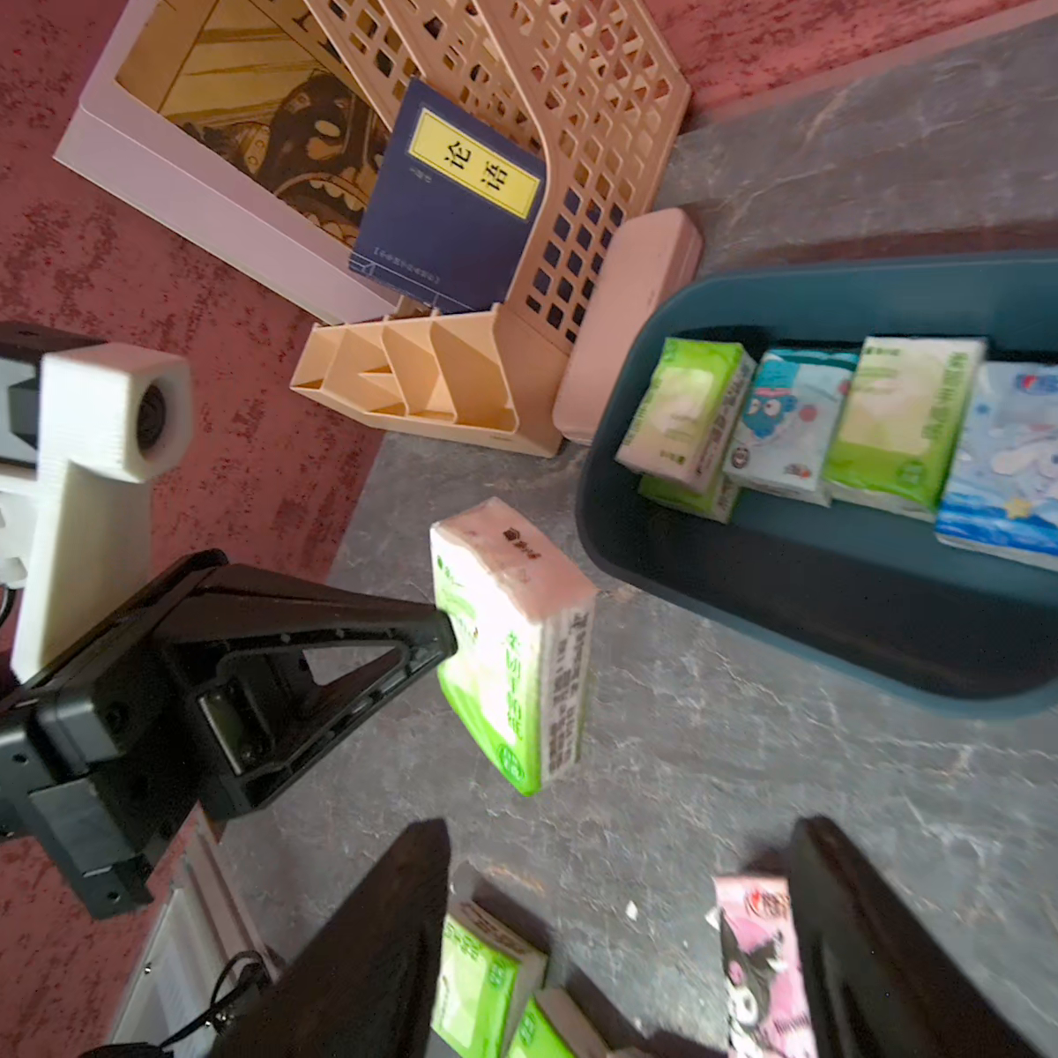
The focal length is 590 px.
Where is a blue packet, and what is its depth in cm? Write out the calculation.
Pixel: (1046, 413)
Edges: (1011, 558), (1056, 365)
Size in pixels = √((1056 - 1011)² + (558 - 365)²) = 198 px
True size ≈ 7.4 cm
Depth = focal length × true size / size in pixels = 590 × 7.4 / 198 = 22.1 cm
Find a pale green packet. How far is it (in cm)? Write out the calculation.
Pixel: (700, 380)
Edges: (662, 477), (711, 342)
Size in pixels = √((711 - 662)² + (477 - 342)²) = 144 px
True size ≈ 7.1 cm
Depth = focal length × true size / size in pixels = 590 × 7.1 / 144 = 29.1 cm
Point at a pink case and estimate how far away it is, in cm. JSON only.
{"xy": [652, 255], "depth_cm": 41.5}
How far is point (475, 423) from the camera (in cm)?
48.9
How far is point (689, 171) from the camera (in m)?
0.467
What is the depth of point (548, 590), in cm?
16.4
